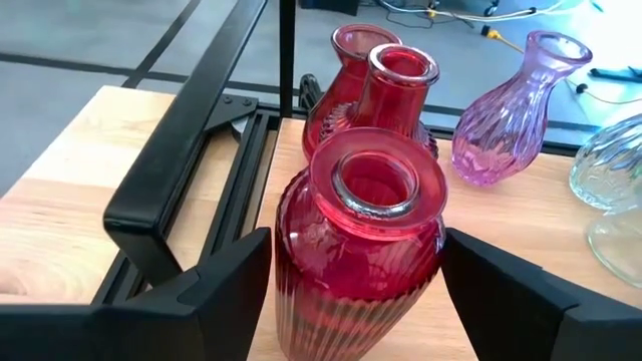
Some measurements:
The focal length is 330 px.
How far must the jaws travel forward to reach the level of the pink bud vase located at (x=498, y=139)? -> Looks like 130 millimetres.
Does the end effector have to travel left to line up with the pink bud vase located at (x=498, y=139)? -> No
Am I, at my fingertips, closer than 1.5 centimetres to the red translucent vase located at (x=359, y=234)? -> No
